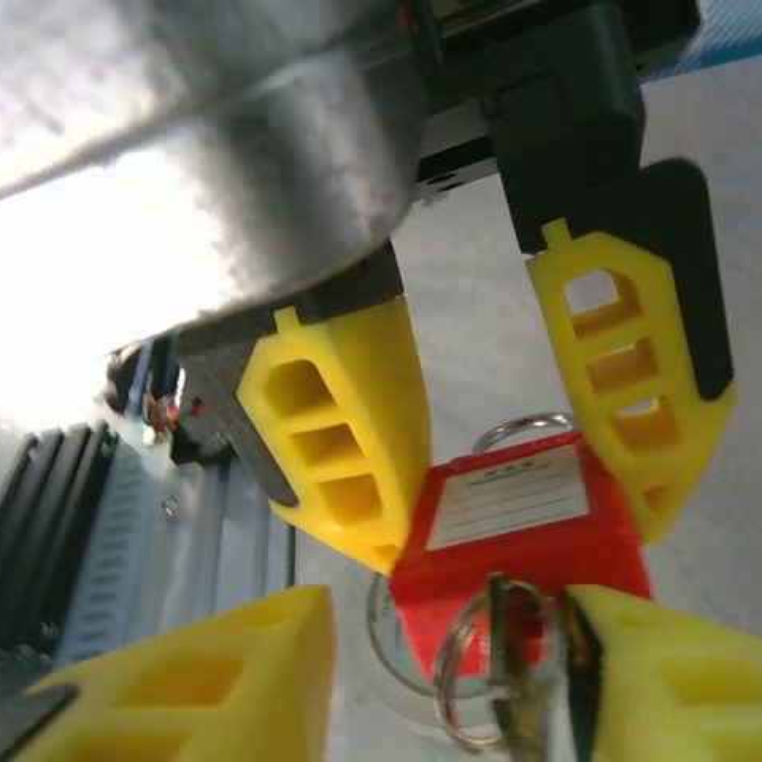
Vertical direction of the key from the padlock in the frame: down
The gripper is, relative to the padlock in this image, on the left.
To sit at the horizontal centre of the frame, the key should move left.
